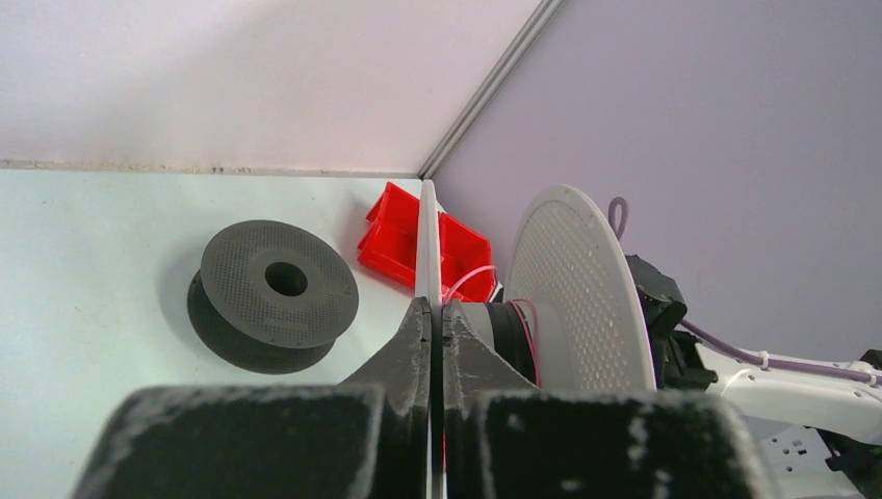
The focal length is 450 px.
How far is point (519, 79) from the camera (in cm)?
97.5
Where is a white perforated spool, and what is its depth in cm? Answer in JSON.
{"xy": [568, 274], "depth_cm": 17.4}
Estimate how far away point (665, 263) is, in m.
0.83
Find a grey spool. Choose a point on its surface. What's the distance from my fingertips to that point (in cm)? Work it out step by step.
Where the fingertips would meet: at (439, 307), depth ≈ 14.9 cm
Grey spool: at (274, 281), depth ≈ 57.2 cm
Forward = object depth - fingertip depth = 57.2 - 14.9 = 42.3 cm
Right of the fingertips ≈ -21.6 cm
Down from the fingertips ≈ 2.1 cm
Straight-line distance = √(forward² + right² + down²) = √(42.3² + (-21.6)² + 2.1²) = 47.5 cm
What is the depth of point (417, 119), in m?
0.96
